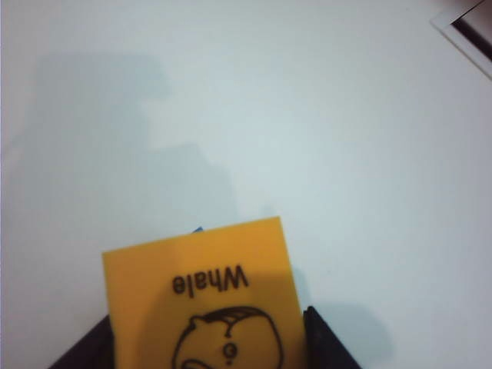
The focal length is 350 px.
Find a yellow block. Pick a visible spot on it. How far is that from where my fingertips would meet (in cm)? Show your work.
Where the fingertips would meet: pixel (217, 319), depth ≈ 9.6 cm
Yellow block: pixel (204, 296), depth ≈ 9.4 cm
Forward = object depth - fingertip depth = 9.4 - 9.6 = -0.2 cm
Right of the fingertips ≈ -0.3 cm
Down from the fingertips ≈ -0.7 cm
Total distance = √(forward² + right² + down²) = √((-0.2)² + (-0.3)² + (-0.7)²) = 0.8 cm
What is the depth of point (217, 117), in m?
0.241
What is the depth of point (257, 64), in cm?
25.8
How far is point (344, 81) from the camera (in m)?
0.263
